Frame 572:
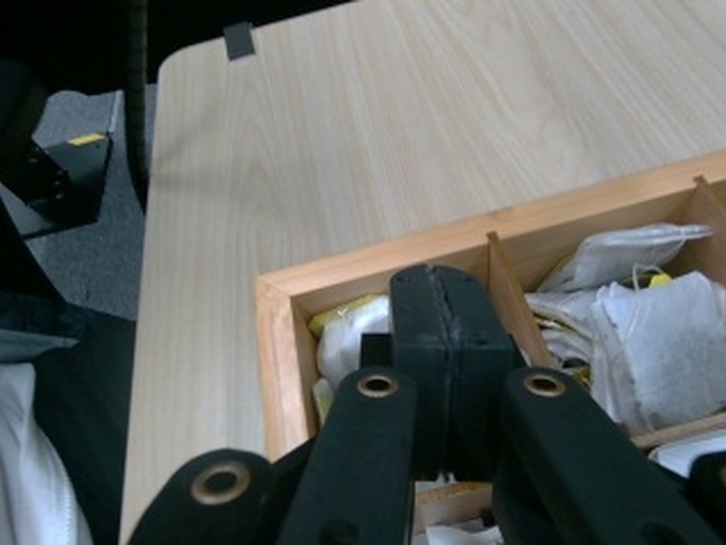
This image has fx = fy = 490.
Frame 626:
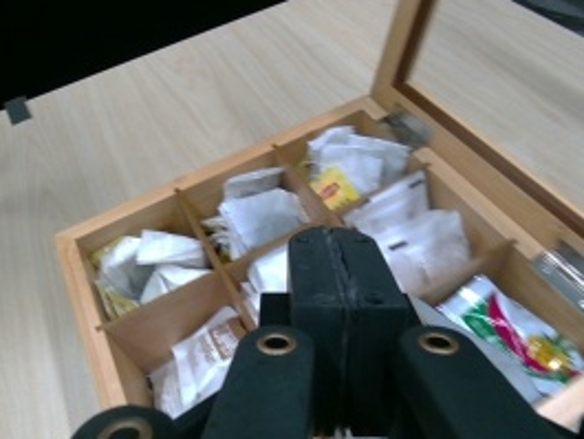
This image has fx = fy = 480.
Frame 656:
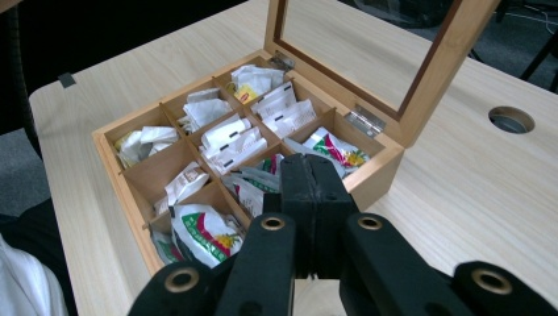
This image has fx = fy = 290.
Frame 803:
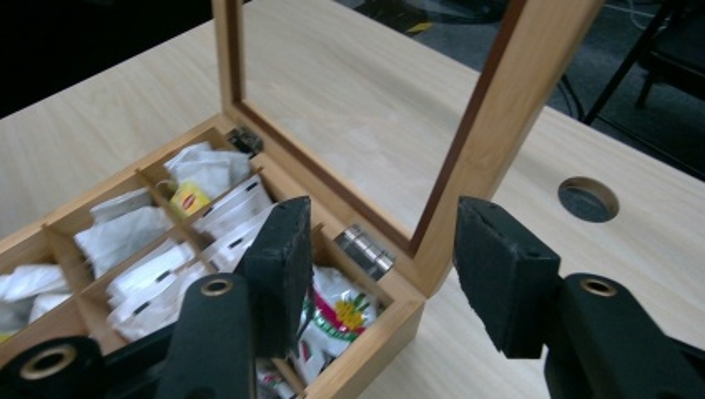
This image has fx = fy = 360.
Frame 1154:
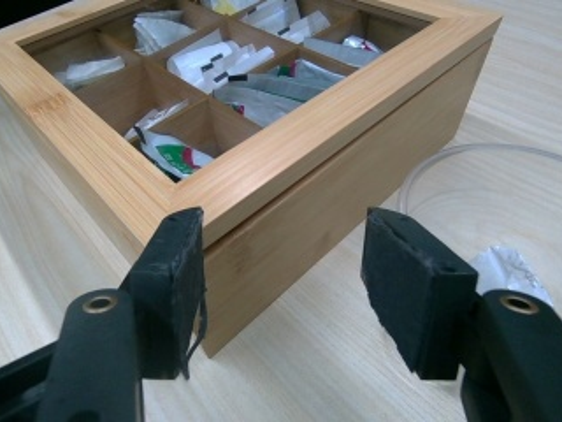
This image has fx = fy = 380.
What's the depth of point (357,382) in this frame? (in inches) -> 7.1 in
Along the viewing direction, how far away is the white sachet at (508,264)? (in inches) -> 6.4 in
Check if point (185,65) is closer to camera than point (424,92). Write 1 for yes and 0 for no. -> 0
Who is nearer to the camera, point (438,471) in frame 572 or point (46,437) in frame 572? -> Point (438,471) in frame 572
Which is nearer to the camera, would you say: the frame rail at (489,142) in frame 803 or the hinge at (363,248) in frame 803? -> The frame rail
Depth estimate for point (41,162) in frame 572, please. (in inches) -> 45.5 in
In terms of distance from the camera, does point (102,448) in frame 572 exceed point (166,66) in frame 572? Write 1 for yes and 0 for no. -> 0
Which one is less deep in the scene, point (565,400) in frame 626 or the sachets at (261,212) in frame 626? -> Point (565,400) in frame 626
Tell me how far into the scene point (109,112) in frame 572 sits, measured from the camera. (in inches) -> 56.2 in
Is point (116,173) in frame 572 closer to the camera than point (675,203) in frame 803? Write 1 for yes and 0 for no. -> 0
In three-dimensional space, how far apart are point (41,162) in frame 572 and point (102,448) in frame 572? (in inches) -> 44.2 in
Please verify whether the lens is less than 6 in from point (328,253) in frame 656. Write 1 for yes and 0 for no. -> 1
